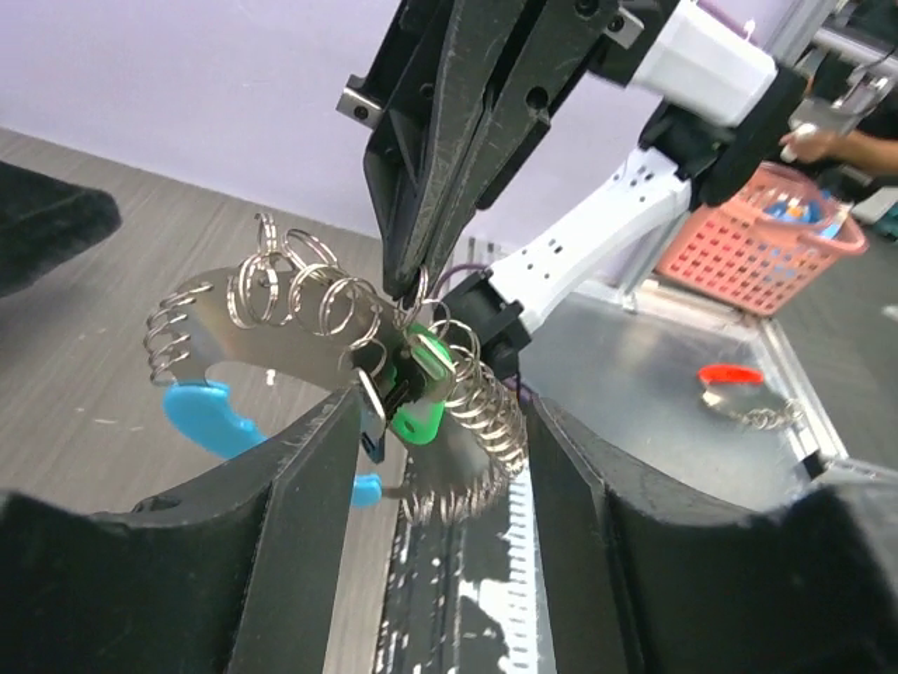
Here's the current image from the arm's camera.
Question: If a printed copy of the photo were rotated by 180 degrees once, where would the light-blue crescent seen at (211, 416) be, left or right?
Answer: right

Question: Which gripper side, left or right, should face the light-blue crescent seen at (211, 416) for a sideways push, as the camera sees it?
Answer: left

